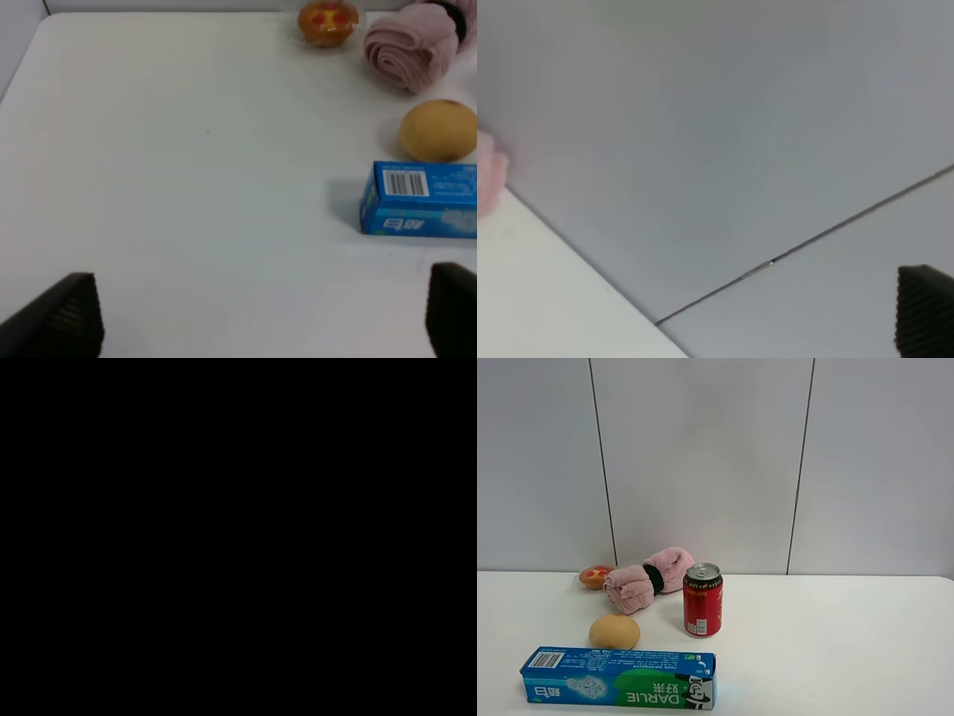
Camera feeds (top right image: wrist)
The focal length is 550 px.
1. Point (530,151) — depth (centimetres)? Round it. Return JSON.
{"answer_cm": 52}
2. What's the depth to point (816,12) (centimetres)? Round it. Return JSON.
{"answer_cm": 35}
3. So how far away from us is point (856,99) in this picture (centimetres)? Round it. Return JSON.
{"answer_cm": 37}
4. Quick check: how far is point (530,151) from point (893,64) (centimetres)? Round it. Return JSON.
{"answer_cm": 34}
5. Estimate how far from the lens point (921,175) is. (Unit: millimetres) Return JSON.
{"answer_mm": 382}
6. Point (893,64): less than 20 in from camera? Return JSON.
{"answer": true}
